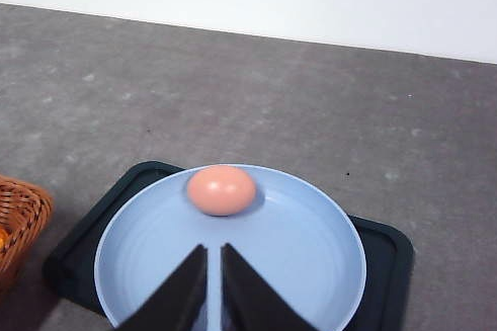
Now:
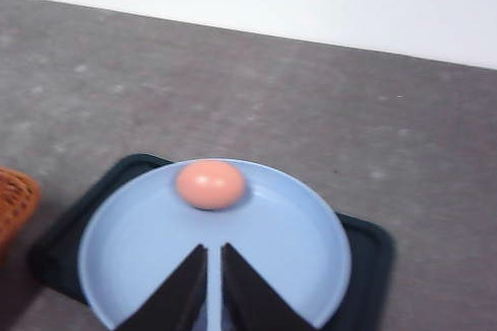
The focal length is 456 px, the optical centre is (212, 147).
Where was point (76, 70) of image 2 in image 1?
[85, 79]
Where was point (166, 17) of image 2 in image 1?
[172, 23]
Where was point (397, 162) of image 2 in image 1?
[410, 162]
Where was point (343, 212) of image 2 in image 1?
[357, 214]
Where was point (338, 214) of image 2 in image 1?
[352, 217]
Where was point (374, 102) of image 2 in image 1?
[384, 102]
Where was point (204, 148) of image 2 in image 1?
[215, 153]
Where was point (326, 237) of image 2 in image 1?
[341, 241]
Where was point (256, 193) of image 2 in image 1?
[269, 198]
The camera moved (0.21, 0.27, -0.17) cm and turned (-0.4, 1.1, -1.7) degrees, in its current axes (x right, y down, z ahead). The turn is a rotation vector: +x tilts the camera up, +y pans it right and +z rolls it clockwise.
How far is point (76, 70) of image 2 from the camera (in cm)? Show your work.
In image 1: (85, 79)
Lens distortion: small
Without the rotation = (85, 79) rotated by (0.4, -1.1, 1.7) degrees = (78, 71)
Disparity in x = 78 − 76 = 2 px, too small to triangulate
Depth ≈ 63.9 cm
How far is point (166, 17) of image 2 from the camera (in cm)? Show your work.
In image 1: (172, 23)
Lens distortion: small
Without the rotation = (172, 23) rotated by (0.4, -1.1, 1.7) degrees = (167, 18)
Disparity in x = 167 − 166 = 1 px, too small to triangulate
Depth ≈ 78.3 cm
